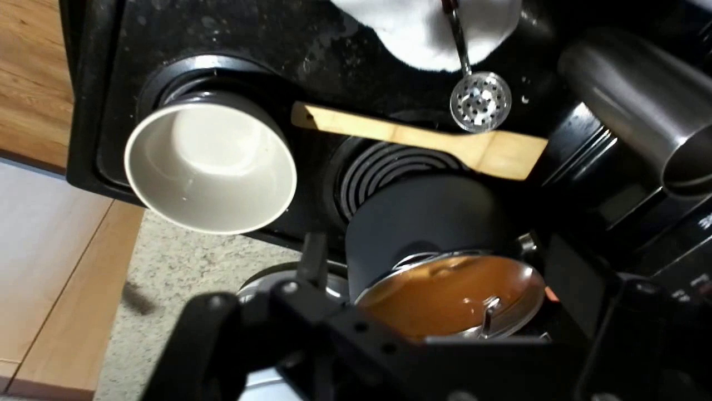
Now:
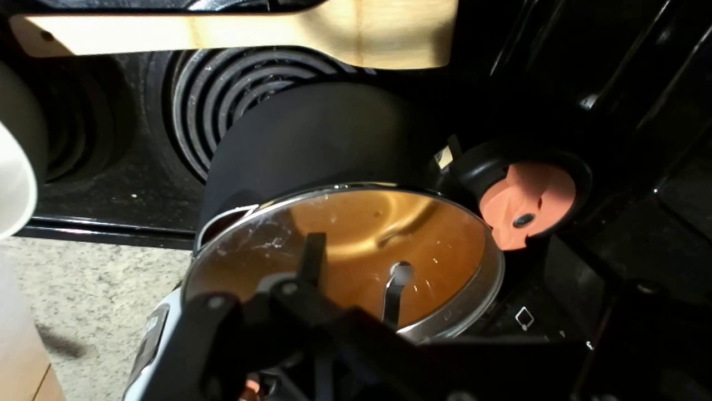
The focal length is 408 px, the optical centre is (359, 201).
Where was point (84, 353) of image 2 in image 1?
[152, 312]
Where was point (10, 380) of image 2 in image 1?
[7, 323]
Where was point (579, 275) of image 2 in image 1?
on the gripper
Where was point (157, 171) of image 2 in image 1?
[311, 198]
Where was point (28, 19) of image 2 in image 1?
[305, 106]
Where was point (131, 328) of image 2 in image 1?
hidden
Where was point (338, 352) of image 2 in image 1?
on the gripper
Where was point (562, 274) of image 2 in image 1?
on the gripper
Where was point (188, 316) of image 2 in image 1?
on the gripper
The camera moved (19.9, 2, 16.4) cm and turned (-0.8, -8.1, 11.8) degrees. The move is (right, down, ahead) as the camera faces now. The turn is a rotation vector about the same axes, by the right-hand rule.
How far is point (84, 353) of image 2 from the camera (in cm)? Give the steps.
Match in image 1: (152, 312)
Lens distortion: small
With the camera's turn undone = (152, 312) rotated by (0.8, 8.1, -11.8) degrees = (245, 332)
Parallax in x = 245 - 84 = 161 px
Pixels from centre = 245 - 359 = -114 px
Depth = (focal length * move right - pixels from centre * move ahead) / parallax = (408 * 19.9 - (-114) * 16.4) / 161 = (8119.2 - (-1869.6)) / 161 = 9988.8 / 161 = 62.0 cm
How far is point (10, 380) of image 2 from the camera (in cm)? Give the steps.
Match in image 1: (7, 323)
Lens distortion: small
With the camera's turn undone = (7, 323) rotated by (0.8, 8.1, -11.8) degrees = (125, 362)
Parallax in x = 125 - 10 = 115 px
Pixels from centre = 125 - 359 = -234 px
Depth = (focal length * move right - pixels from centre * move ahead) / parallax = (408 * 19.9 - (-234) * 16.4) / 115 = (8119.2 - (-3837.6)) / 115 = 11956.8 / 115 = 104.0 cm
